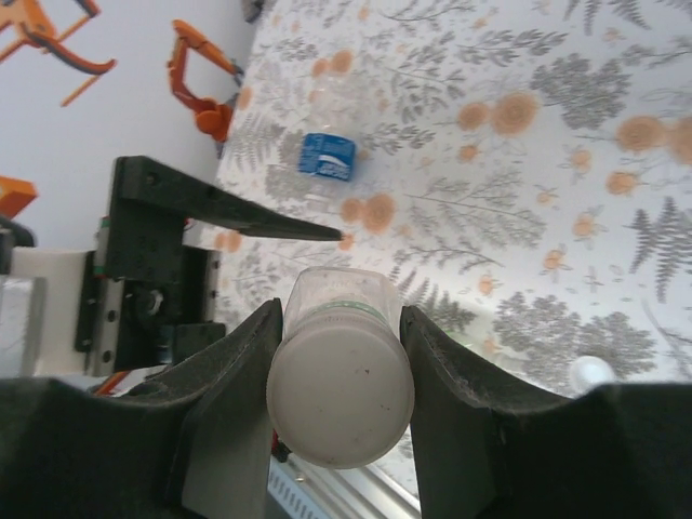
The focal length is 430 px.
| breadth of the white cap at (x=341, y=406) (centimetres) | 3.8 |
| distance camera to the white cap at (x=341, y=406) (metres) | 0.110 |
